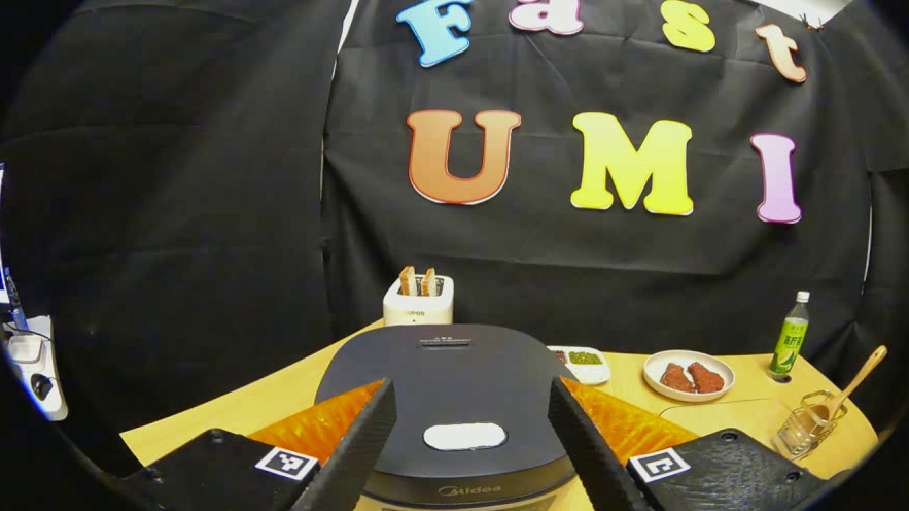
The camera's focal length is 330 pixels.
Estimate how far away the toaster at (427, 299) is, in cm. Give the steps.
True size ≈ 13.0 cm
Edge pixels: (383, 301), (452, 299)
Size in the image = √((452 - 383)² + (301 - 299)²) = 69 px
Distance from the camera = focal length × true size / size in the image = 330 × 13.0 / 69 = 62.2 cm
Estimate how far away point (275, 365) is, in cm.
83.6
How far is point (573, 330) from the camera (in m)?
0.894
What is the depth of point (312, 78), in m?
0.826
